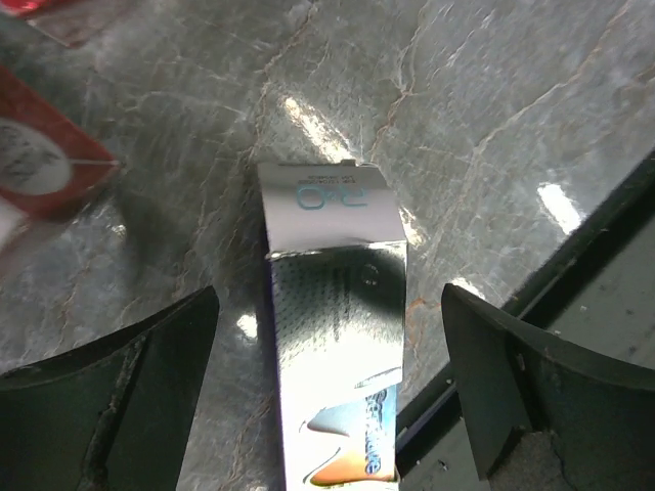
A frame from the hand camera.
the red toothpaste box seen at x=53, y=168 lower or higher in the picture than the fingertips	higher
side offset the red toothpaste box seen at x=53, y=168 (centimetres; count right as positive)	-7.3
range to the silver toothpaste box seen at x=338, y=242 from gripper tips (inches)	1.1
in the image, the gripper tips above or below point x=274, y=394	above
